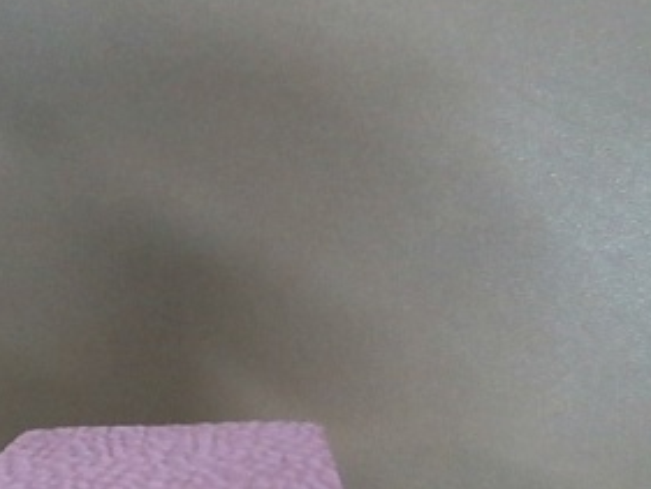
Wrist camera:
Estimate the camera's range to the surface at x=293, y=174. Give it in centimetres. Roughly is fine. 26
Estimate the camera's range to the surface at x=75, y=112. Give it in centimetres. Roughly is fine. 26
Estimate the camera's range to the surface at x=334, y=351. Give it in centimetres. Roughly is fine. 26
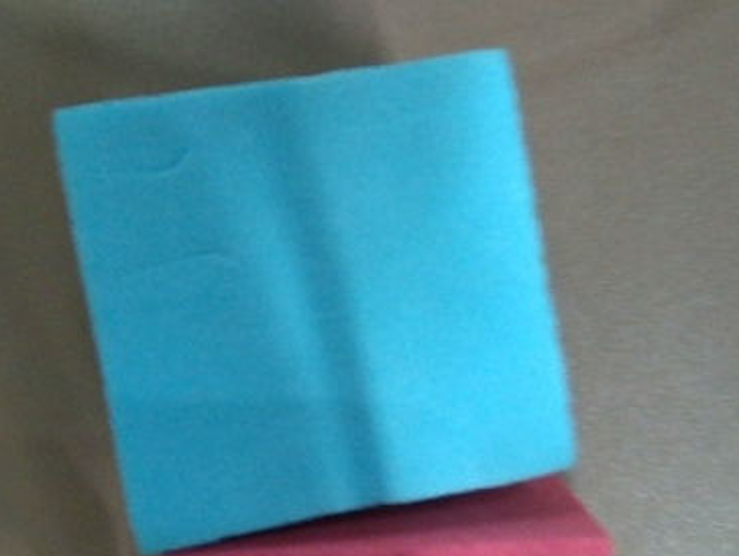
Estimate the camera's range to the surface at x=465, y=131. Give it in centimetres. Roughly is fine. 11
Estimate the camera's range to the surface at x=119, y=188. Give it in centimetres. Roughly is fine. 10
Estimate the camera's range to the surface at x=666, y=247. Give it in centimetres. Roughly is fine. 16
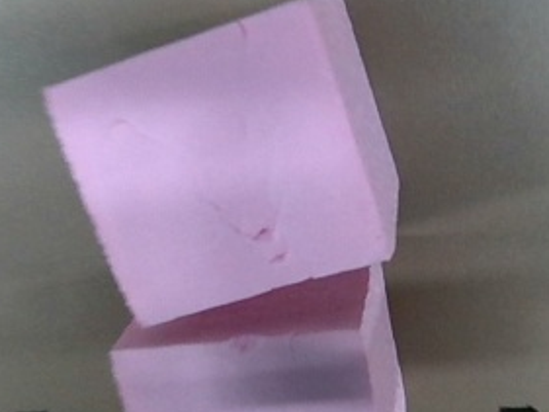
Estimate the camera's range to the surface at x=506, y=297. Give it in centimetres. Roughly is fine. 22
Estimate the camera's range to the surface at x=288, y=348. Give it in centimetres. Roughly is fine. 18
Estimate the camera's range to the surface at x=0, y=375. Give it in centimetres. Roughly is fine. 27
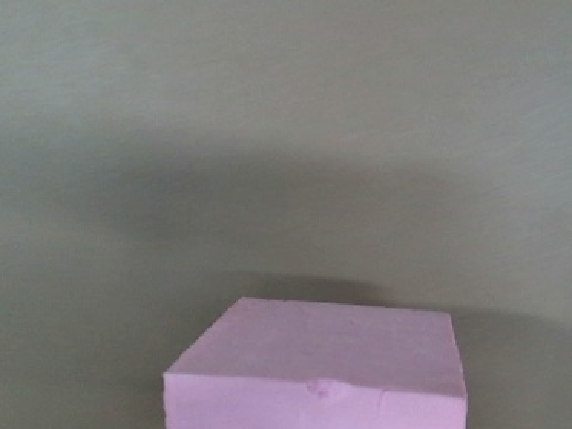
Estimate the camera's range to the surface at x=71, y=258. Give it in centimetres. Roughly is fine. 25
Estimate the camera's range to the surface at x=63, y=43. Give it in centimetres. Roughly is fine. 25
Estimate the camera's range to the surface at x=266, y=392. Give it in centimetres. Roughly is fine. 11
